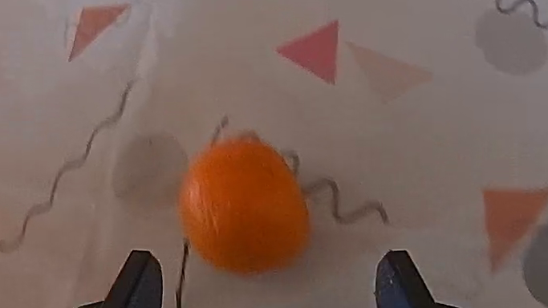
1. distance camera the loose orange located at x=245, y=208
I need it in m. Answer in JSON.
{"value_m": 0.132}
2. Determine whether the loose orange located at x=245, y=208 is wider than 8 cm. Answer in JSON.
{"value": false}
